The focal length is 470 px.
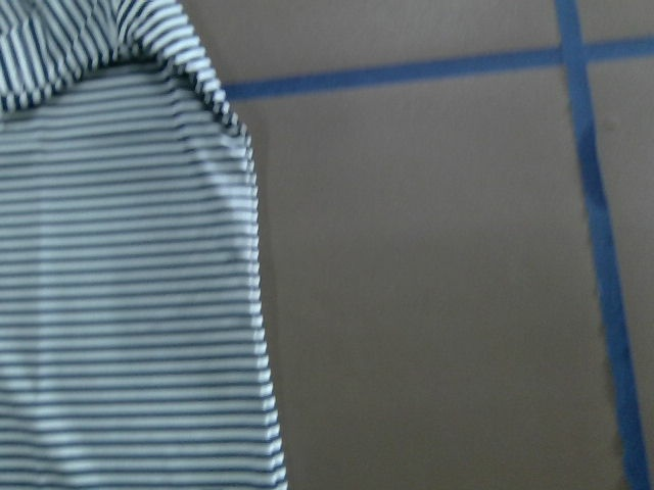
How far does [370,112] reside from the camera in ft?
0.752

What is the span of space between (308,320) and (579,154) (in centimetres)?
14.7

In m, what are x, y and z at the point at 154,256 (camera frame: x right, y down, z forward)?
(-0.085, 0.006, 0.231)

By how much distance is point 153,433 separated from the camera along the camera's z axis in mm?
223

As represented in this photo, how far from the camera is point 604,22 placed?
0.223m

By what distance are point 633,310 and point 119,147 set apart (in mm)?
255

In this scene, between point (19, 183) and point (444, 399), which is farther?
point (19, 183)

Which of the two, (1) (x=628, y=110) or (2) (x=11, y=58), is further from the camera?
(2) (x=11, y=58)

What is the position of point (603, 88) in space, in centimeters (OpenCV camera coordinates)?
(12.9, -7.3, 22.0)

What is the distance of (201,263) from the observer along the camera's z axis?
0.227 metres

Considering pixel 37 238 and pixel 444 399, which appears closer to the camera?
pixel 444 399

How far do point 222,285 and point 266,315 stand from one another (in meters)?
0.026

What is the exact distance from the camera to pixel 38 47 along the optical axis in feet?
0.793

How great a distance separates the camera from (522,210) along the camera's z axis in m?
0.218

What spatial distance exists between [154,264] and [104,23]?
12.6 centimetres

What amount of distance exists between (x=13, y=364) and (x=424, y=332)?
0.201m

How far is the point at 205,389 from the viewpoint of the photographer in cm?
22.1

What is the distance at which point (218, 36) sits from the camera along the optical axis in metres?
0.240

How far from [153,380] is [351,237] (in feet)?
0.381

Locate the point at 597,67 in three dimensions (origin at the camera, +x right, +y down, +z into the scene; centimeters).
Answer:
(12.6, -8.3, 22.1)

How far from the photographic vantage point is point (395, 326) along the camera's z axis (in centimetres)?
21.8
